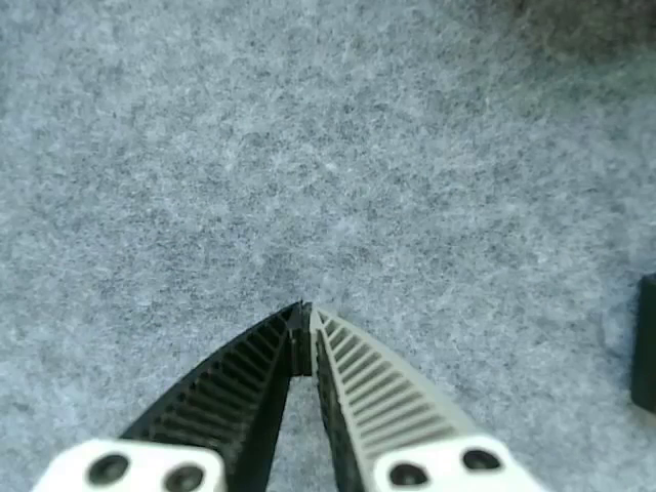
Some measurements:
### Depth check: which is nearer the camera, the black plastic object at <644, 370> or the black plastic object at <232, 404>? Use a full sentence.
Checking the black plastic object at <644, 370> against the black plastic object at <232, 404>, the one with less depth is the black plastic object at <232, 404>.

